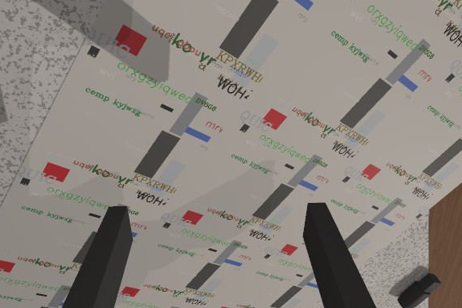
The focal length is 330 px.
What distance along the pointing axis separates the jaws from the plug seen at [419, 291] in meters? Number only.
0.059
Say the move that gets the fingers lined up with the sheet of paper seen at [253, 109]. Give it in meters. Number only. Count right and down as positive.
[0.016, -0.029]
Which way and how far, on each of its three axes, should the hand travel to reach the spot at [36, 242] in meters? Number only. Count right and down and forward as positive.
[-0.088, 0.037, 0.026]
